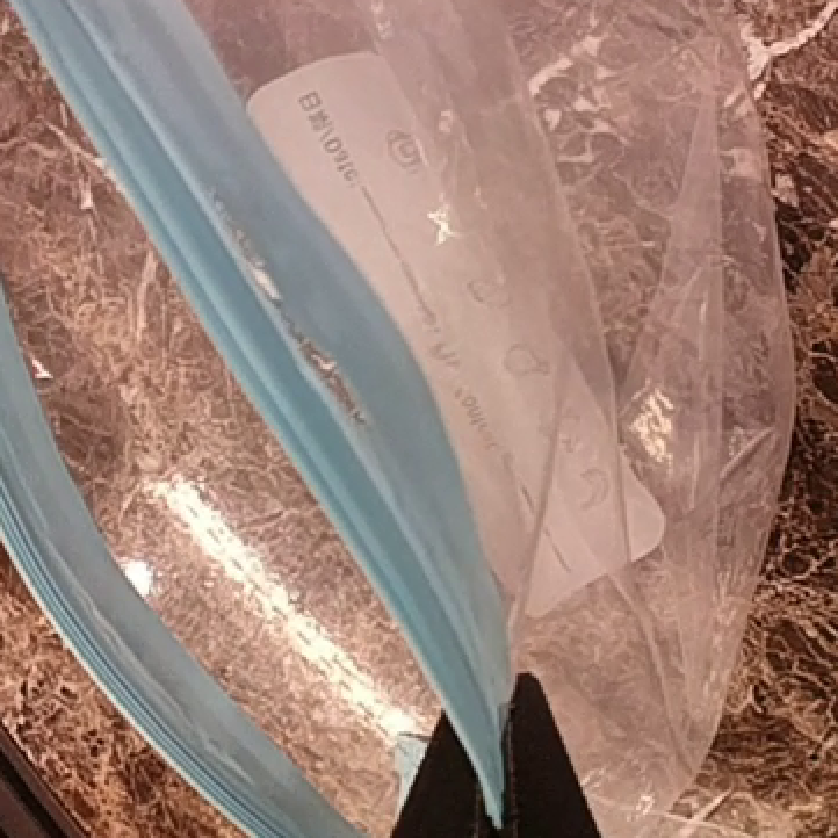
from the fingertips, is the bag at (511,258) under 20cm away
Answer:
Yes.
